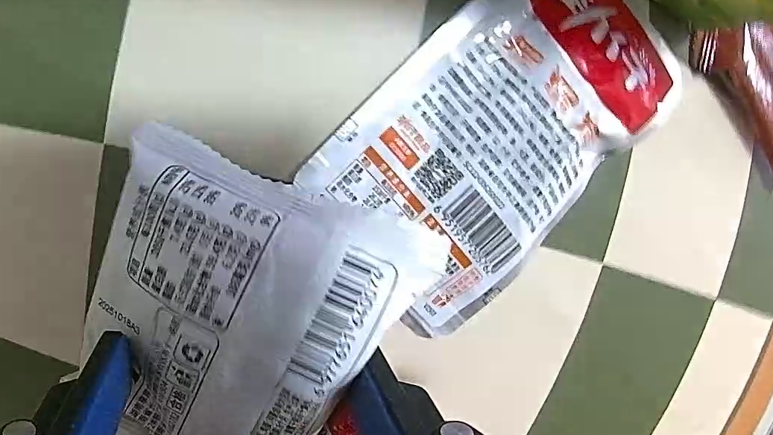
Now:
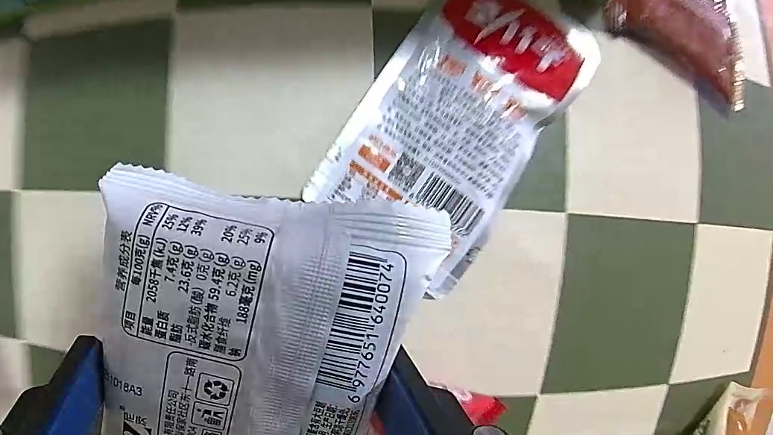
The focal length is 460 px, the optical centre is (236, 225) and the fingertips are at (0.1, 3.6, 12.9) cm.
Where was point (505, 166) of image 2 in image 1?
[558, 197]
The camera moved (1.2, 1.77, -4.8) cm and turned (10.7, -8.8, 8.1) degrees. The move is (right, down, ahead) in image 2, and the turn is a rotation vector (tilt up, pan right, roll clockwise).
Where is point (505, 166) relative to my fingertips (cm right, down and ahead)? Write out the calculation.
Same point in image 1: (558, 197)
Lens distortion: too large to triangulate
Depth ≈ 14.2 cm
Right of the camera ≈ 9.5 cm
Down from the camera ≈ -2.1 cm
Offset = (right, down, depth) − fingertips = (9.5, -2.1, 14.2) − (0.1, 3.6, 12.9) = (9.4, -5.7, 1.3) cm
If I closed now, would that point be between the fingertips? no
